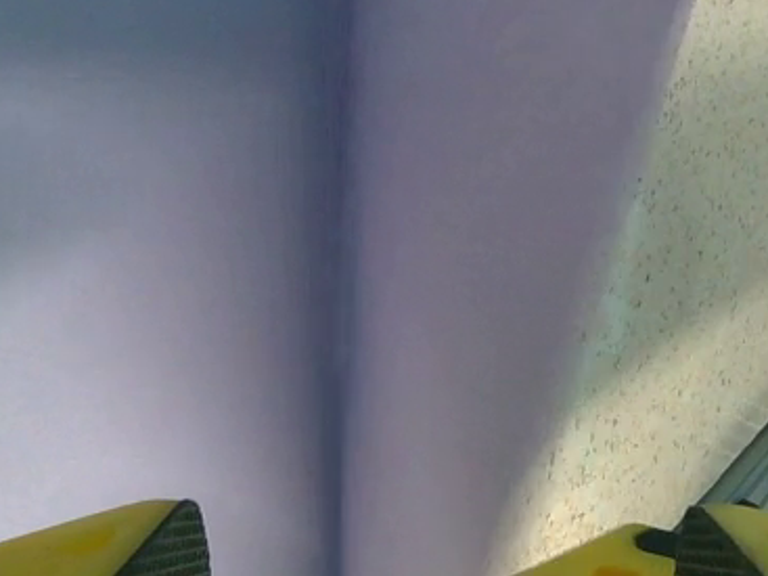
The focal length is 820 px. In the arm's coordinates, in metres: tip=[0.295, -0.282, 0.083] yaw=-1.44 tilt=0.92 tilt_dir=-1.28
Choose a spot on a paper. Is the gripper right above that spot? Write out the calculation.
Paper: at (193, 160)
Going straight down, the gripper lands at: (101, 361)
Gap right in the image: about 0.021 m
Gap up in the image: about 0.031 m
Image right, in the arm's axes = (cos(yaw), sin(yaw)) = (cos(-1.44), sin(-1.44)) = (0.130, -0.991)
Image up, in the arm's axes = (-sin(yaw), cos(yaw)) = (0.991, 0.130)
Move = gap right * image right + gap up * image up = 0.021 * (0.130, -0.991) + 0.031 * (0.991, 0.130) = (0.033, -0.017) m
Goal = tip + move = (0.295, -0.282) + (0.033, -0.017) = (0.328, -0.299) m
Length of the move = sqrt(0.033^2 + (-0.017)^2) = 0.037 m
Lined up (within 0.02 m)? 0.037 >= 0.02, so no
